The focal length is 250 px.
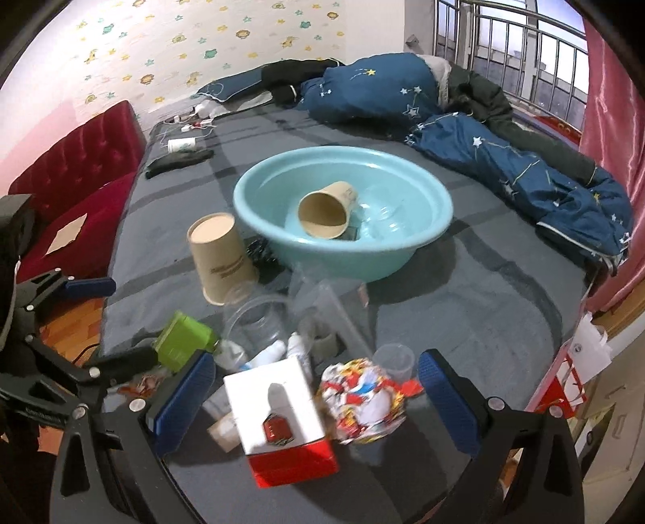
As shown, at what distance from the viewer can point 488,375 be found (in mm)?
194

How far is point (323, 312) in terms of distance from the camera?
19.0 centimetres

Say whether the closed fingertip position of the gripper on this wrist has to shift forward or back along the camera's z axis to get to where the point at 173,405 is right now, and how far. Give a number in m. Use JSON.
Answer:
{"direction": "back", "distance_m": 0.061}

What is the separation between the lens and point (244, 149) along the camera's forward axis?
652 mm

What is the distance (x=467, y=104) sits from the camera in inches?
18.26

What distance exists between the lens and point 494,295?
0.266 meters

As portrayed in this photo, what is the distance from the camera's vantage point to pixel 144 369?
0.123 meters

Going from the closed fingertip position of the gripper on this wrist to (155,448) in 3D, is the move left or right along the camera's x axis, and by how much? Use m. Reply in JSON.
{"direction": "left", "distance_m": 0.051}

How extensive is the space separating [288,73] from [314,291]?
123.6cm

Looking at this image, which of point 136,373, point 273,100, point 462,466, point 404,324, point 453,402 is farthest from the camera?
point 273,100

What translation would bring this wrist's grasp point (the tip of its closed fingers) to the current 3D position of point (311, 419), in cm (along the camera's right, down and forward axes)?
(-0.5, 5.5, 1.4)

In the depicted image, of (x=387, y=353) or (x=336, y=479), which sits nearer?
(x=336, y=479)

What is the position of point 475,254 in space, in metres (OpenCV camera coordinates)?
(0.243, -0.039, 0.328)

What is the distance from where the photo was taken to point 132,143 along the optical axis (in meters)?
1.059

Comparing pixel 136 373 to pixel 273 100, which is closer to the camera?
pixel 136 373

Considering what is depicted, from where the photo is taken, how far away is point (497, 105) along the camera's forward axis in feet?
1.443

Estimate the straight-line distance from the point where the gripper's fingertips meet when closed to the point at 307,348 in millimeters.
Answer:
100

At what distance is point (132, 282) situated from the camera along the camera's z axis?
0.986ft

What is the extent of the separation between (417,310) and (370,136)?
670 mm

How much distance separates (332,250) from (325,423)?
135 mm

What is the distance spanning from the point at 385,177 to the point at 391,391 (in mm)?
330

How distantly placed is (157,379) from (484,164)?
674 millimetres

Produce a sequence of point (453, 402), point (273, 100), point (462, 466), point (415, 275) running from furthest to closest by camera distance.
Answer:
point (273, 100) > point (415, 275) > point (462, 466) > point (453, 402)

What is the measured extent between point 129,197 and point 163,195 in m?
0.182

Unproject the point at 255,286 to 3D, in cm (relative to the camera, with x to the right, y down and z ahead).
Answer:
(-7.6, 0.9, 29.4)

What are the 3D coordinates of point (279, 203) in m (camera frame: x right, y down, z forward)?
(-0.060, -0.117, 0.366)

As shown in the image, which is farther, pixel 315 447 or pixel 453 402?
pixel 315 447
